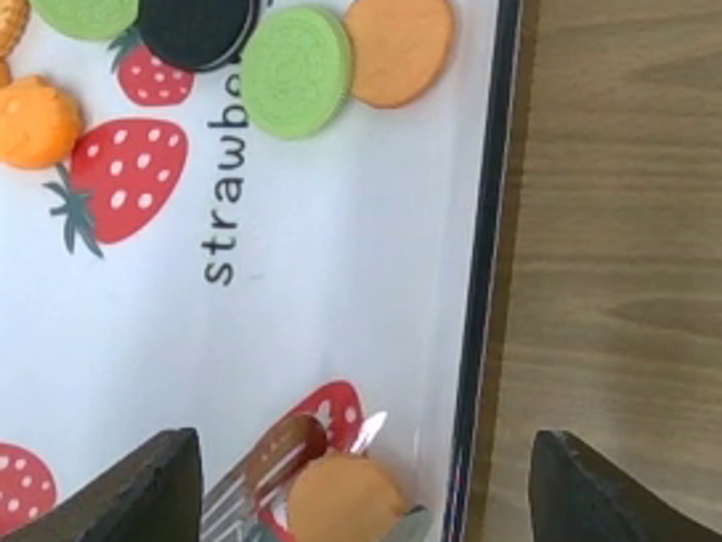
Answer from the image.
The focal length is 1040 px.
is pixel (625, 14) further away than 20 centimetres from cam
yes
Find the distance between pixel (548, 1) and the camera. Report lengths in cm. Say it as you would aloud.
thirty-three centimetres
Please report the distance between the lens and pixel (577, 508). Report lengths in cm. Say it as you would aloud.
thirteen centimetres
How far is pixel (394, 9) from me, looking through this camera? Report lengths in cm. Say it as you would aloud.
thirty-four centimetres
